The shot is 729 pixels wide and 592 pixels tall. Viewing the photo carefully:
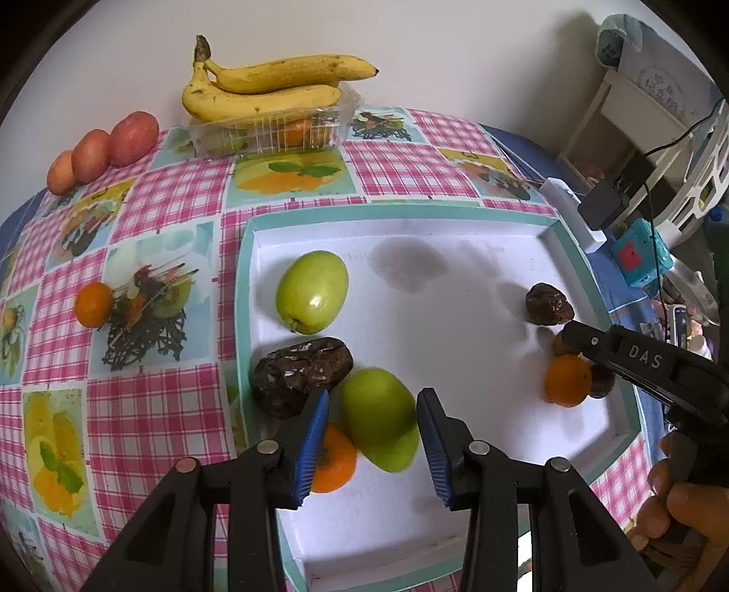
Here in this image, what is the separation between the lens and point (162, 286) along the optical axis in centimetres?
16.6

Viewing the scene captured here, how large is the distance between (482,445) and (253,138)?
0.304m

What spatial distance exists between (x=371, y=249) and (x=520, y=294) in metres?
0.129

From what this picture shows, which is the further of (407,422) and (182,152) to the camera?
(182,152)

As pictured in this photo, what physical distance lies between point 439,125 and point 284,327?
0.381 m

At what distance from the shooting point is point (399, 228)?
0.681 ft

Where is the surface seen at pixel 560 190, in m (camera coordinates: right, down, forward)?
(0.260, -0.177, 0.284)

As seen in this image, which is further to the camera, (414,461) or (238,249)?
(238,249)

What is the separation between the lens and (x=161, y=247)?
6.94 inches

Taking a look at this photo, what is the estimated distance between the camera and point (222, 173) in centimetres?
22.1

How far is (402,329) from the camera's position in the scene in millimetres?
179

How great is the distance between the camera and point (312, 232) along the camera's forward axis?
18.9 centimetres

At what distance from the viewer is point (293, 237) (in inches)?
7.42

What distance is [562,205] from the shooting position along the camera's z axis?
0.284m

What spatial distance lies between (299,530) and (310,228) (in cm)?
19.2

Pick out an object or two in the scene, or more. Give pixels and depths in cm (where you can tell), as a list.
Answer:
- checked tablecloth (151, 410): 13.0 cm
- small orange (94, 304)
- dark date (303, 376): 12.7 cm
- clear plastic box (274, 130)
- white tray (456, 524): 13.1 cm
- green fruit (381, 421): 12.0 cm

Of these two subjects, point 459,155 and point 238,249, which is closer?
point 238,249

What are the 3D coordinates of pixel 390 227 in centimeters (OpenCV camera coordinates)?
(1.6, -7.1, 20.5)
